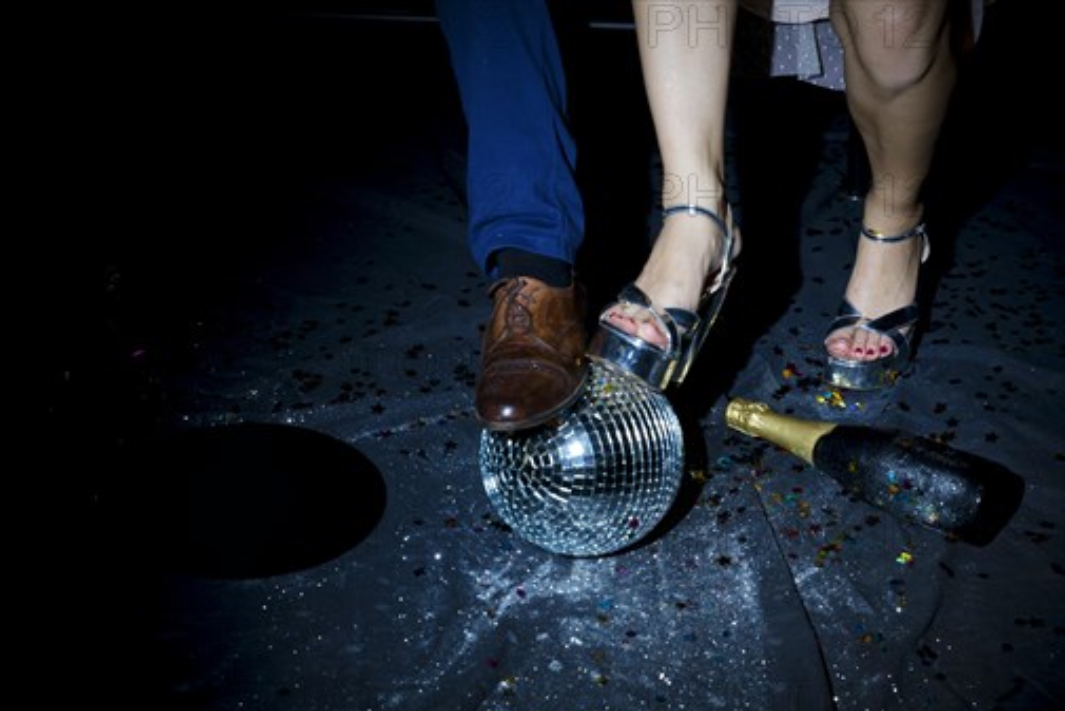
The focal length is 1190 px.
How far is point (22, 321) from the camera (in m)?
1.57
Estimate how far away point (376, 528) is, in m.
1.16
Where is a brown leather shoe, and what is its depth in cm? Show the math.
Position in the image: (532, 353)
Endpoints: (511, 429), (549, 285)
Size in the image = √((549 - 511)² + (429 - 285)²) = 149 px
True size ≈ 13.7 cm
Distance from the camera = focal length × true size / size in the image = 1190 × 13.7 / 149 = 109.4 cm
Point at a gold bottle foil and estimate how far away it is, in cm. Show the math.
Position in the image: (777, 427)
Endpoints: (726, 410), (817, 442)
Size in the image = √((817 - 726)² + (442 - 410)²) = 96 px
True size ≈ 9.9 cm
Distance from the camera = focal length × true size / size in the image = 1190 × 9.9 / 96 = 122.7 cm
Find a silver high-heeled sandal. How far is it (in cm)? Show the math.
Position in the image: (667, 319)
Endpoints: (631, 372), (730, 214)
Size in the image = √((730 - 631)² + (372 - 214)²) = 186 px
True size ≈ 18.3 cm
Distance from the camera = focal length × true size / size in the image = 1190 × 18.3 / 186 = 117.1 cm
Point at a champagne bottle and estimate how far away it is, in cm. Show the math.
Position in the image: (895, 469)
Endpoints: (726, 410), (1011, 511)
Size in the image = √((1011 - 726)² + (511 - 410)²) = 302 px
True size ≈ 28.5 cm
Distance from the camera = focal length × true size / size in the image = 1190 × 28.5 / 302 = 112.3 cm
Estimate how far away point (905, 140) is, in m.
1.29
